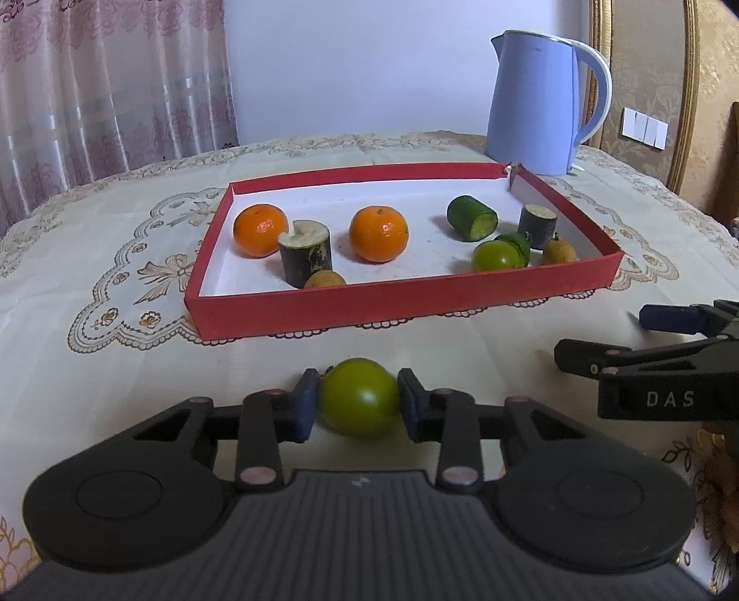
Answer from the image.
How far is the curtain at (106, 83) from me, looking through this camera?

23.5 inches, roughly.

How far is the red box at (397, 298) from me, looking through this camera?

7.6 inches, roughly.

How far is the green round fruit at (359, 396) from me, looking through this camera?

5.0 inches, roughly.

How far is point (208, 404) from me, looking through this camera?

3.6 inches, roughly.

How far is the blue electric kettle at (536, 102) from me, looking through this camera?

16.0 inches, roughly.

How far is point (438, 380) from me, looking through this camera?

6.8 inches, roughly.

